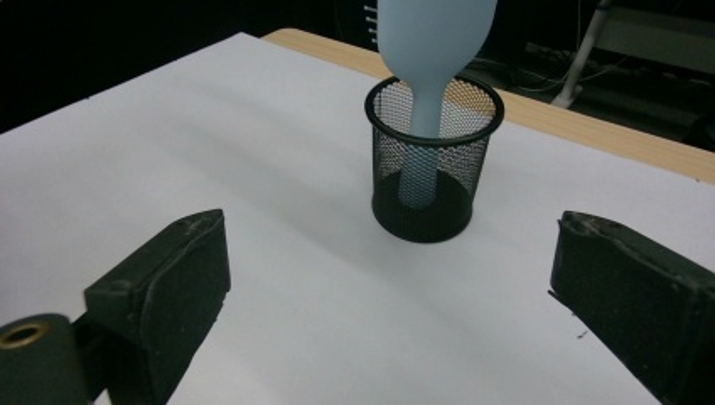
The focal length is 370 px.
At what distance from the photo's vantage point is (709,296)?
0.187 ft

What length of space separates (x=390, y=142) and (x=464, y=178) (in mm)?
57

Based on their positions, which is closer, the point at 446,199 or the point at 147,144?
the point at 446,199

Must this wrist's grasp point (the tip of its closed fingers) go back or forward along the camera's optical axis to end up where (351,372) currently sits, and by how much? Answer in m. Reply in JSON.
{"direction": "forward", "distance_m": 0.105}

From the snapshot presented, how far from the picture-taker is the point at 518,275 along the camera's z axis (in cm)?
26.0

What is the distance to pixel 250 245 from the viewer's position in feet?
0.935

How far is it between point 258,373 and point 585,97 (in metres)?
1.828

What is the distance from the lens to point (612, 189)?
1.034 feet

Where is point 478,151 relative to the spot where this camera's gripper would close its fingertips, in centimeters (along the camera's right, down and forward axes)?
(6.7, -3.8, 11.6)

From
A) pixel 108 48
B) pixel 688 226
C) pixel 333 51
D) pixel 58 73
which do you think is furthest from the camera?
pixel 108 48

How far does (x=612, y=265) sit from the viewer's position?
7.3cm

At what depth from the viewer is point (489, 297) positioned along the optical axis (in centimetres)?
24.9

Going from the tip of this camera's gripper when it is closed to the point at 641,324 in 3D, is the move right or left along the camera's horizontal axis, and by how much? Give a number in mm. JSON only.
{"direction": "right", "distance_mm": 44}

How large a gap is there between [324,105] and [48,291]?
30.2cm

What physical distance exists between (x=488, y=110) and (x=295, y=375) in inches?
8.21

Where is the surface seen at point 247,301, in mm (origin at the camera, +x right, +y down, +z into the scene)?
(-76, 68, 252)

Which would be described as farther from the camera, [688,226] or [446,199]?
[688,226]

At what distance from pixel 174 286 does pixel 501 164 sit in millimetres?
329

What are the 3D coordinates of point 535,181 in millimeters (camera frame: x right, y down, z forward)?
(160, -18, 326)

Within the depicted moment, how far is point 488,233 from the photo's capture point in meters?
0.287

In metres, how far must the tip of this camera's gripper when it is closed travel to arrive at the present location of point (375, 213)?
0.187

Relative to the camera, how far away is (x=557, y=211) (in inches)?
11.82

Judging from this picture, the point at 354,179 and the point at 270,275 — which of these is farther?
the point at 354,179

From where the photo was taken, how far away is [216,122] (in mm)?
406

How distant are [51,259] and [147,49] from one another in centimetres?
70.3

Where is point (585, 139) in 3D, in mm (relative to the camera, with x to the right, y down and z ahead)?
(255, -70, 405)

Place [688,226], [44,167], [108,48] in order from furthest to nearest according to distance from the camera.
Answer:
[108,48] → [44,167] → [688,226]
